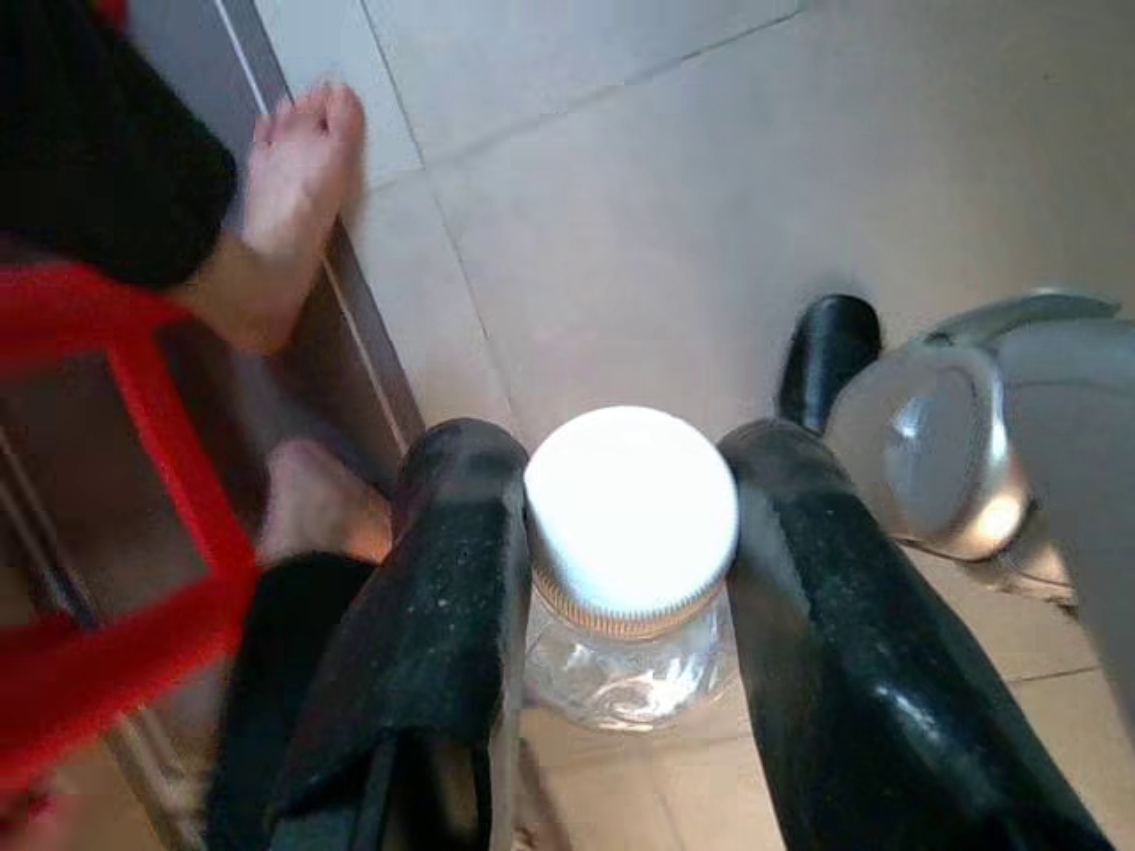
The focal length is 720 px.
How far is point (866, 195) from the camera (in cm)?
56.7
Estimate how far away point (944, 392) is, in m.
0.249
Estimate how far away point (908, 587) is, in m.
0.063
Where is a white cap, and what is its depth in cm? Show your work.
Pixel: (632, 495)
Edge pixels: (621, 406), (648, 633)
Span in pixels = √((648 − 621)² + (633 − 406)²) = 229 px
True span ≈ 2.8 cm
Depth = focal length × true span / span in pixels = 720 × 2.8 / 229 = 8.8 cm
